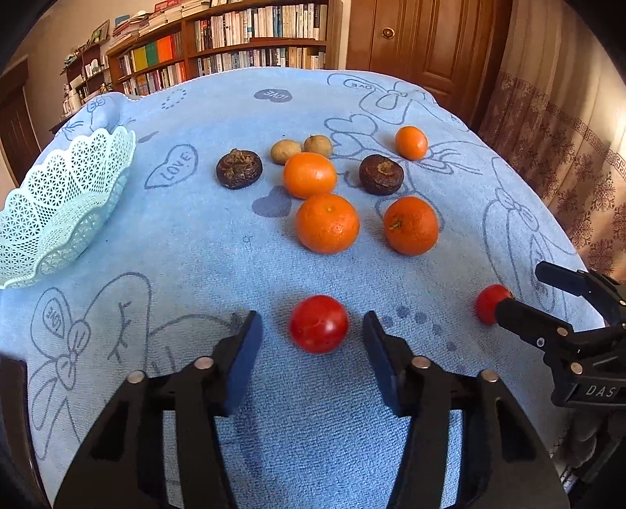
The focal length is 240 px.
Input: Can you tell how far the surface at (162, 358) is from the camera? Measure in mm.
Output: 104mm
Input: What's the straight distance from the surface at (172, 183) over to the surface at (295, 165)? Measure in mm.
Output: 122mm
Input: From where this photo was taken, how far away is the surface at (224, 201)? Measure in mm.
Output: 180mm
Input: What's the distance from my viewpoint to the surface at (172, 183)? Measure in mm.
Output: 193mm
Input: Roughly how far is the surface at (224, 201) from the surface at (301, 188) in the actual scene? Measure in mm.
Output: 63mm
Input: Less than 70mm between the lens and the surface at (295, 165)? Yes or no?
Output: no
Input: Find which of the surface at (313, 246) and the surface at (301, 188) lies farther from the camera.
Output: the surface at (301, 188)
